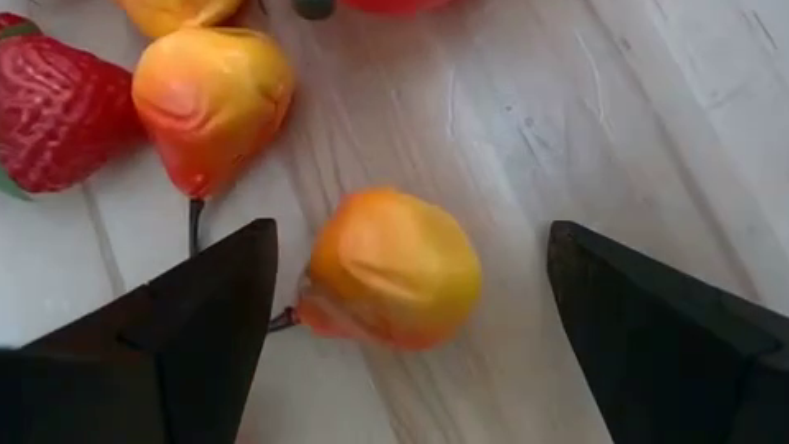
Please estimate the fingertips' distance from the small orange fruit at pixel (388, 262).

2.2 cm

